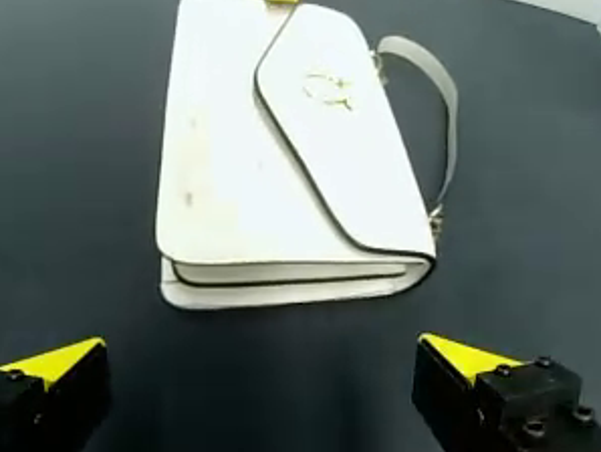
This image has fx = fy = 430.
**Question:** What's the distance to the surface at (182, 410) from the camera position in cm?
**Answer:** About 18.6 centimetres.

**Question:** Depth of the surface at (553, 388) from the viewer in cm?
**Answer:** About 7.4 centimetres.

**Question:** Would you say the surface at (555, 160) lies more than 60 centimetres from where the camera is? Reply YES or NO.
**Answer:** NO.

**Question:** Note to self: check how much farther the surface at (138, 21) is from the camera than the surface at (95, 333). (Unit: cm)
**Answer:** About 12.9 centimetres.

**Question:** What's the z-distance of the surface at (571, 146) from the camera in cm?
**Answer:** About 34.4 centimetres.

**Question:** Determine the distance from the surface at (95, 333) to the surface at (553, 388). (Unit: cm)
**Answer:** About 19.8 centimetres.

